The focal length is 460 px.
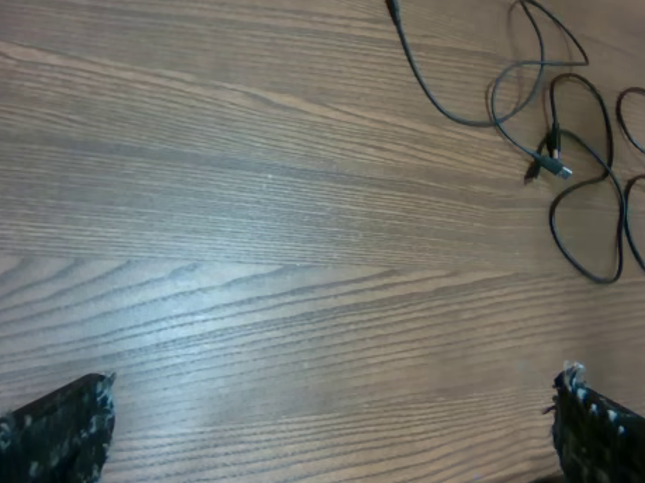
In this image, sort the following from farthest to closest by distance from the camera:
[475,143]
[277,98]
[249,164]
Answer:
[475,143]
[277,98]
[249,164]

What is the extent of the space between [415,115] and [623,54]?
0.46m

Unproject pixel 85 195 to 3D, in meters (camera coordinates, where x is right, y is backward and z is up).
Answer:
(-0.172, -0.335, 0.033)

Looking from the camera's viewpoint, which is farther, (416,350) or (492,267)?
(492,267)

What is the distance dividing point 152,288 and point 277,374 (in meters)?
0.12

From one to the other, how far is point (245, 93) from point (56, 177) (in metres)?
0.17

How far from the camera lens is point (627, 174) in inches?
24.42

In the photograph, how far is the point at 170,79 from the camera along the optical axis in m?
0.39

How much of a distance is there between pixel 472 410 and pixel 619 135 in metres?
0.47

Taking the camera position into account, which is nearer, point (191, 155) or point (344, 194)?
point (191, 155)

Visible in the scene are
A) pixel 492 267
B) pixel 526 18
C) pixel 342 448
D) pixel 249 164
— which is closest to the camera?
pixel 342 448

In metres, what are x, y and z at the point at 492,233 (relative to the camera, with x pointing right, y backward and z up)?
(0.184, -0.487, 0.008)

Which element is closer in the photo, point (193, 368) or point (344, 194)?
point (193, 368)

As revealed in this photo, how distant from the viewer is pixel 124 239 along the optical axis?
338 mm

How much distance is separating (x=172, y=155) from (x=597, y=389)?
50.2 centimetres

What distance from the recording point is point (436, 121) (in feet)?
1.63

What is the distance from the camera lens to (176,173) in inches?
14.43

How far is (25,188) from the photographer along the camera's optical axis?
321 millimetres

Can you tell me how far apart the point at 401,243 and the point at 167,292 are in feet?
0.71

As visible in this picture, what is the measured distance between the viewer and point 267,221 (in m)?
0.39

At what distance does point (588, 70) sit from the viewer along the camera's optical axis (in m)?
0.65

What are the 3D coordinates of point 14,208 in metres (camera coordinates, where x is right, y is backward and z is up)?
(-0.209, -0.316, 0.022)

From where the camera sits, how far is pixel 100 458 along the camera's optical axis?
9.3cm
